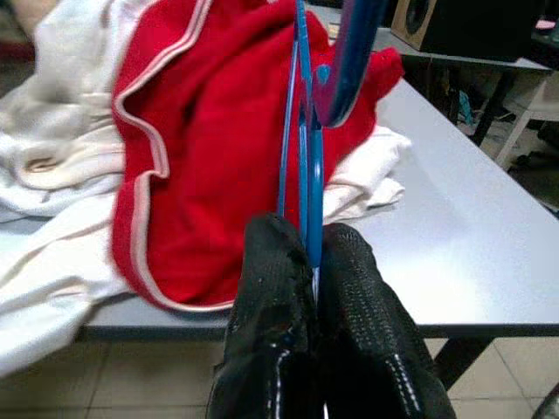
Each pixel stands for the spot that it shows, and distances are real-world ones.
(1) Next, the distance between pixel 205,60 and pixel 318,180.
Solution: Close to 22.2 cm.
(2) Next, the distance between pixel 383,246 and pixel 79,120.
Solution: Close to 25.6 cm.
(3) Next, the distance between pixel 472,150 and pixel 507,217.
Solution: Close to 13.7 cm.
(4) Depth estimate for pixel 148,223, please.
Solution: Somewhere near 20.5 cm.
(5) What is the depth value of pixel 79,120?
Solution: Roughly 27.3 cm from the viewpoint.
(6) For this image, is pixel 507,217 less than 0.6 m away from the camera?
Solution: Yes
